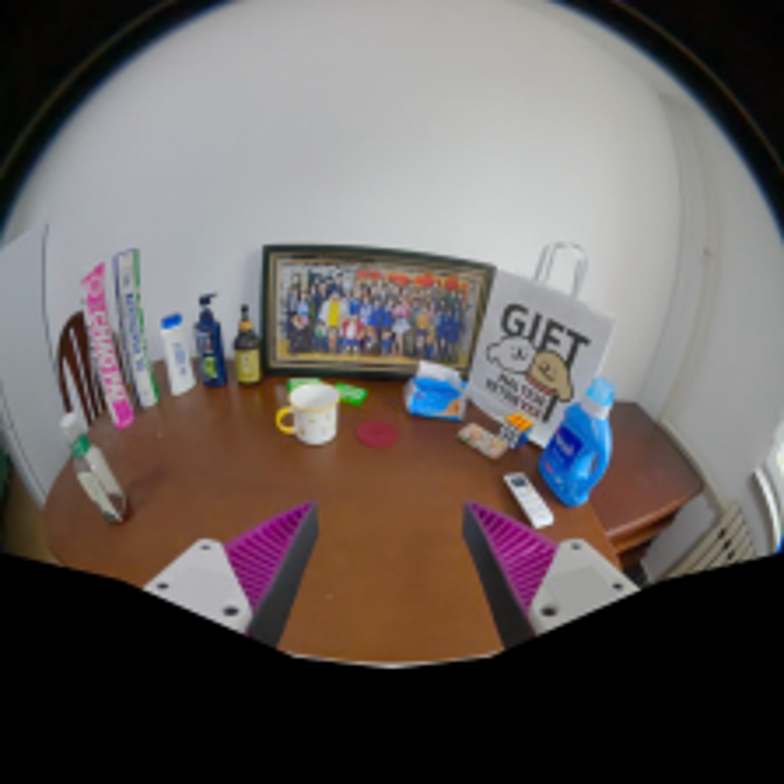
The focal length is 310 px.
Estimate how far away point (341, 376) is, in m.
0.81
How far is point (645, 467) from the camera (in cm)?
69.2
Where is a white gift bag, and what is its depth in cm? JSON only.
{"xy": [540, 348], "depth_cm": 59.7}
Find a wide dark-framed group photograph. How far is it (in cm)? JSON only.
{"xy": [323, 309], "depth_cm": 74.3}
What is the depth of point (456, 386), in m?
0.68
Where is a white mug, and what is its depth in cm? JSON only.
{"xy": [316, 411], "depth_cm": 53.0}
